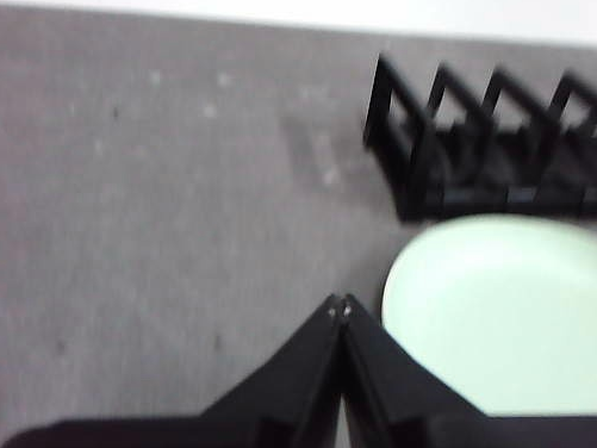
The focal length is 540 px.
**Depth of the green plate seen at column 545, row 323 from the viewer? No need to be exact.**
approx. 30 centimetres

**The spot at column 124, row 218 and the spot at column 175, row 114: how much farther off is the second one? No need to be exact.**
approx. 12 centimetres

**From the camera, how far is the spot at column 399, row 28? No need to be exact.**
approx. 73 centimetres

**How distant is the spot at column 124, row 218 from the green plate seen at column 545, row 323? No need to be exact.**
approx. 26 centimetres

